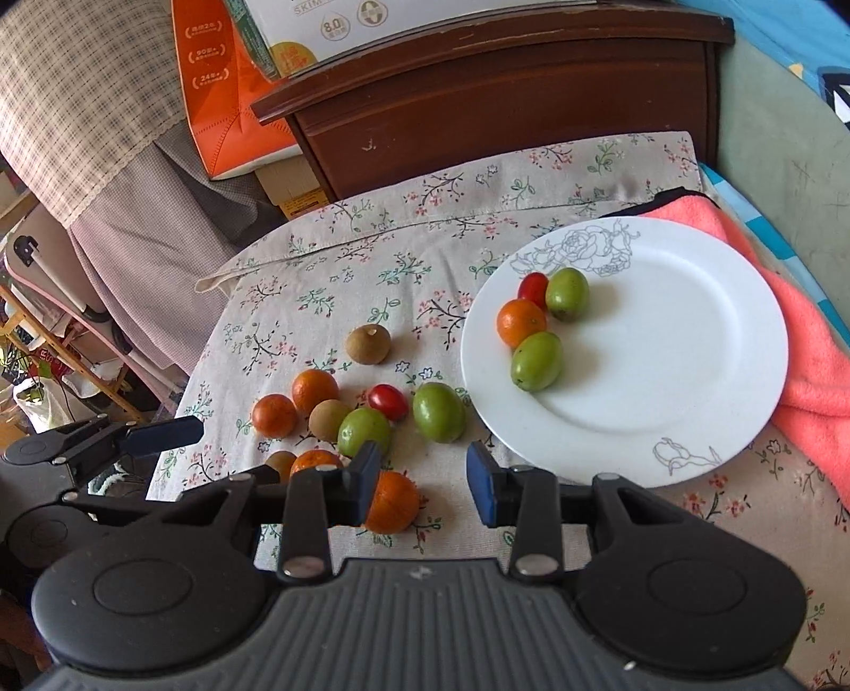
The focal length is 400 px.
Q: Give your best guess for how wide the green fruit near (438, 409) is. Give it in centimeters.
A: around 2.8 cm
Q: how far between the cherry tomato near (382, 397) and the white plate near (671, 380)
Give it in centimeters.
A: around 16.7 cm
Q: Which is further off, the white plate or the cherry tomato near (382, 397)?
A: the cherry tomato
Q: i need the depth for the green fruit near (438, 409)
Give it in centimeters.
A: around 20.8 cm
